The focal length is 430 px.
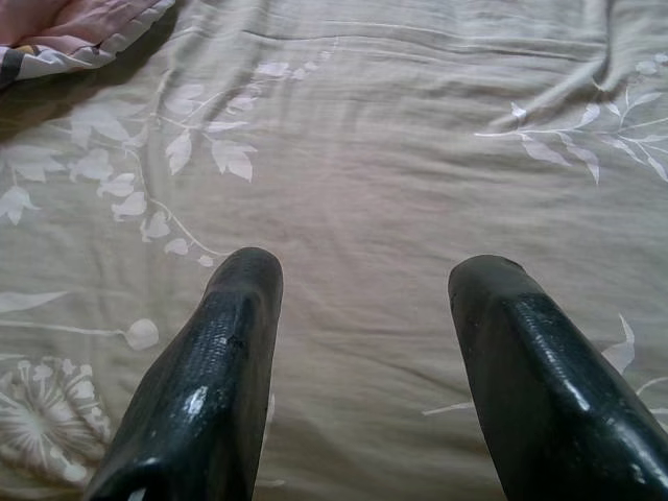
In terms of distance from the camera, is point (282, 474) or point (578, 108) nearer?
point (282, 474)

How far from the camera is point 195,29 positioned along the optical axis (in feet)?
1.24

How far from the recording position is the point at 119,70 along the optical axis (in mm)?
358

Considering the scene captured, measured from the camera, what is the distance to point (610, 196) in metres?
0.34

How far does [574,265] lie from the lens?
0.31 meters

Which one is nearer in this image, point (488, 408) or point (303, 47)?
point (488, 408)

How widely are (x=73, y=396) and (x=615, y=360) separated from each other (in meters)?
0.36

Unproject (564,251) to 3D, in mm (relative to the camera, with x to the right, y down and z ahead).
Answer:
(171, 2, 317)

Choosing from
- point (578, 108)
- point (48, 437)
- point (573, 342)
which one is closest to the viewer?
point (573, 342)

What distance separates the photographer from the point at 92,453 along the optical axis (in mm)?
267

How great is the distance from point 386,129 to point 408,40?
106 millimetres

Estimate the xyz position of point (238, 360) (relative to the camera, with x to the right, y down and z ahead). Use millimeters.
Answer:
(-14, 16, 61)

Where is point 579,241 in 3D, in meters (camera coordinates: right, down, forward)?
(0.184, -0.005, 0.321)

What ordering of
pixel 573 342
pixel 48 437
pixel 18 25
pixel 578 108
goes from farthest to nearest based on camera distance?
1. pixel 578 108
2. pixel 18 25
3. pixel 48 437
4. pixel 573 342

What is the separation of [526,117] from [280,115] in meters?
0.21

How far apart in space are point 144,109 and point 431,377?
30.6 centimetres

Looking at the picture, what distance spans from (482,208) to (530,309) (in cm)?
27.3

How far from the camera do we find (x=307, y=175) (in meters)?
0.33

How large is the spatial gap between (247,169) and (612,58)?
1.168ft

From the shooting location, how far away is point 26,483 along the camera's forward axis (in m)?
0.27

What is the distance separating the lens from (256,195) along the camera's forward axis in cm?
32.5

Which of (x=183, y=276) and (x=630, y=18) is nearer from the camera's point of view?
(x=183, y=276)

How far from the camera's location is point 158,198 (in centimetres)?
31.6
